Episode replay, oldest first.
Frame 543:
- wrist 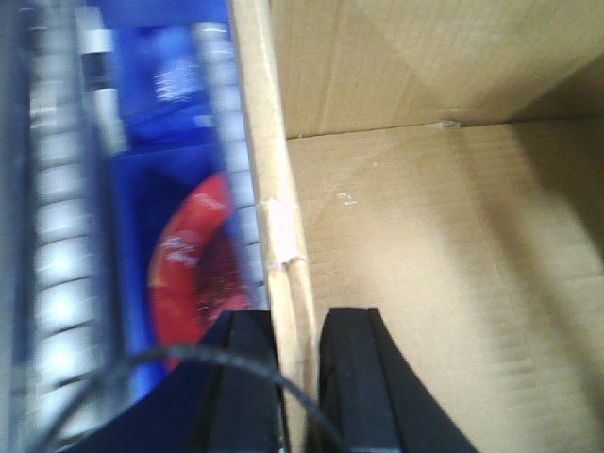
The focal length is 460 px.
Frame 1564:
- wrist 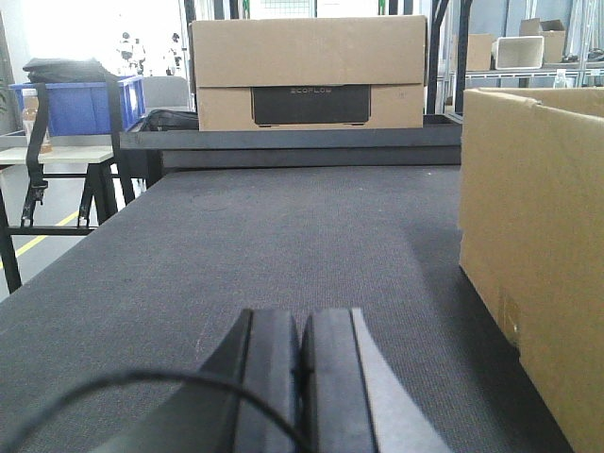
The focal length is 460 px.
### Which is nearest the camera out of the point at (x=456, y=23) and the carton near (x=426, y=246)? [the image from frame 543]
Comparing how far the point at (x=456, y=23) and the carton near (x=426, y=246) are from the camera, the nearer is the point at (x=456, y=23).

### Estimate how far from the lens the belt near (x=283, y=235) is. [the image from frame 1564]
Seen from the camera, the belt near (x=283, y=235) lies at a depth of 61.9 cm.

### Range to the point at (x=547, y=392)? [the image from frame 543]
The estimated depth of the point at (x=547, y=392) from the camera is 29.9 cm.

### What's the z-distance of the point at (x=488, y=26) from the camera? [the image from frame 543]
Seen from the camera, the point at (x=488, y=26) lies at a depth of 28.1 cm.

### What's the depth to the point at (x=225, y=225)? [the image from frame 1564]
The range from the camera to the point at (x=225, y=225) is 66.9 cm.

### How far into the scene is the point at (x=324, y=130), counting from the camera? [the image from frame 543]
The z-distance from the camera to the point at (x=324, y=130) is 35.7 cm.

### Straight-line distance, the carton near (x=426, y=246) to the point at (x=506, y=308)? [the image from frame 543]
The vector from the carton near (x=426, y=246) to the point at (x=506, y=308) has a length of 6.5 cm.

